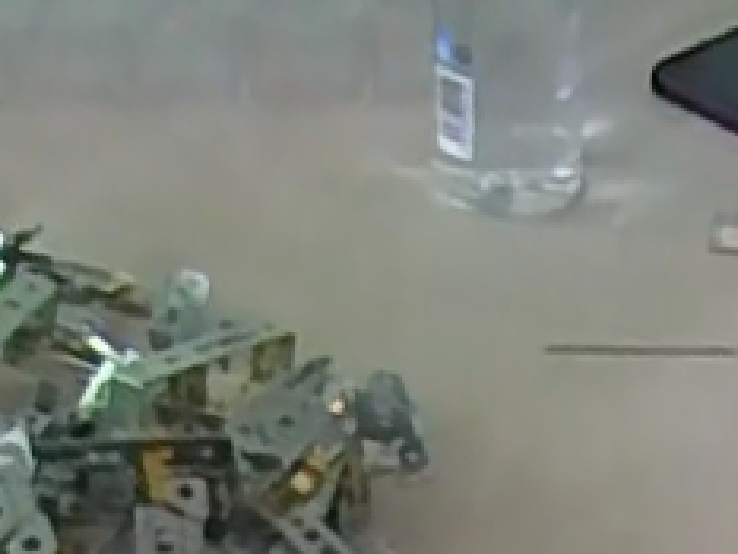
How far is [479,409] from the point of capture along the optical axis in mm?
559

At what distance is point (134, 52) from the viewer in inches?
28.74

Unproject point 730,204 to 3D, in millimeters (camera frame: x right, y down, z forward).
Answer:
(134, -27, 671)

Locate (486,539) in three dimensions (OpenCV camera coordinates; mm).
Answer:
(34, 76, 517)

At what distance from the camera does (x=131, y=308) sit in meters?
0.63

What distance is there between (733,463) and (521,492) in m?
0.07

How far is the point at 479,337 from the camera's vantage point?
1.970ft

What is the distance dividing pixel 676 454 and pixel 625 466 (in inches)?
0.78

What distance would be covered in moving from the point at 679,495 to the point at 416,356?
0.10m

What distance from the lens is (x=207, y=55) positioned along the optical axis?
74.0cm

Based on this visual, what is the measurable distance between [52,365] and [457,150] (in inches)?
7.07

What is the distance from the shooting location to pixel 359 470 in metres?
0.52

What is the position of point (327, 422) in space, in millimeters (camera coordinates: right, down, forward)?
(-12, 41, 512)

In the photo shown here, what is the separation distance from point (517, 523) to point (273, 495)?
0.08 m

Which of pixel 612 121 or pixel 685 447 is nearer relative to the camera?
pixel 685 447

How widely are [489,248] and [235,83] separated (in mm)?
136

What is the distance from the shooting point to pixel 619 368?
0.60m

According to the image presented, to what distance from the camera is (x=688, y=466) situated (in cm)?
55.2

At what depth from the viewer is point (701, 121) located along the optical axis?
0.75m
